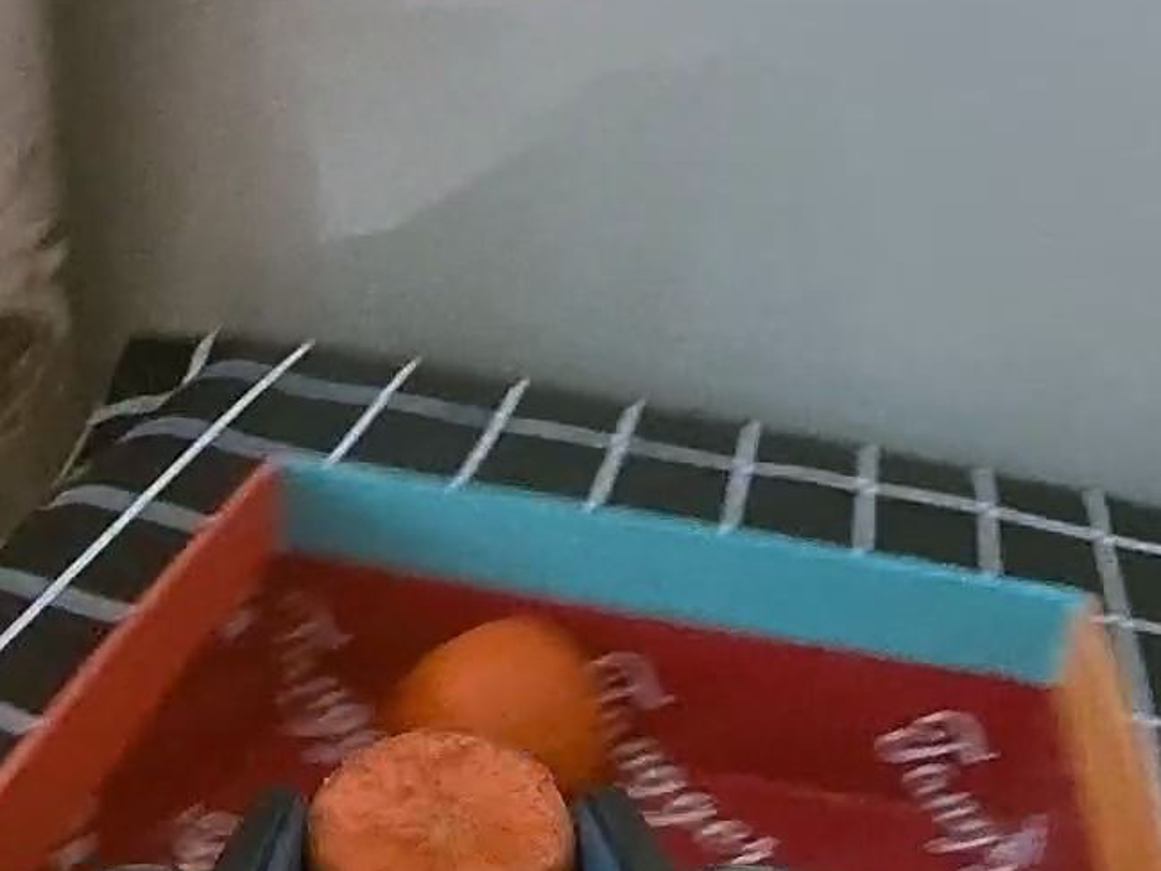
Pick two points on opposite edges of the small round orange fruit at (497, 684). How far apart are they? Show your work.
Real span ≈ 3.6 cm
Edges: (425, 656), (607, 727)
Apparent span = √((607 - 425)² + (727 - 656)²) = 195 px
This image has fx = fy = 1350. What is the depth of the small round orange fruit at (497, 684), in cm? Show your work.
Depth = focal length · real span / apparent span = 1350 · 3.6 / 195 = 24.9 cm
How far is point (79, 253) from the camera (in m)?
0.522
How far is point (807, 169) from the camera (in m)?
0.422
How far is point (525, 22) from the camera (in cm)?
43.2
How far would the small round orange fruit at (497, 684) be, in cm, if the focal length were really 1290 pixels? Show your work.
Depth = focal length · real span / apparent span = 1290 · 3.6 / 195 = 23.8 cm
